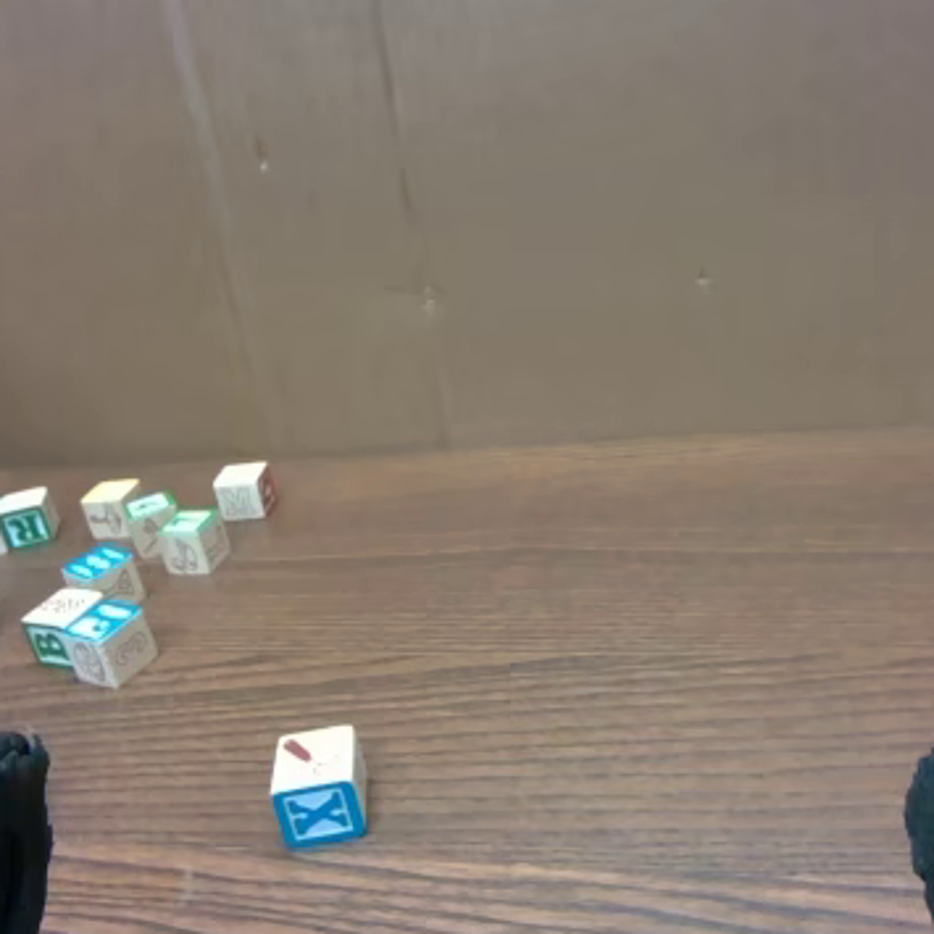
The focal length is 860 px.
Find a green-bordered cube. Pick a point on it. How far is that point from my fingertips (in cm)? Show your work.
Where the fingertips would meet: pixel (501, 783), depth ≈ 9.5 cm
Green-bordered cube: pixel (190, 538), depth ≈ 51.6 cm
Ahead = object depth - fingertip depth = 51.6 - 9.5 = 42.1 cm
Right of the fingertips ≈ -18.9 cm
Down from the fingertips ≈ 0.6 cm
Total distance = √(ahead² + right² + down²) = √(42.1² + (-18.9)² + 0.6²) = 46.2 cm
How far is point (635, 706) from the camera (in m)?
0.371
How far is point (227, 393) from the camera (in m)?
0.672
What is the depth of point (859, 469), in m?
0.543
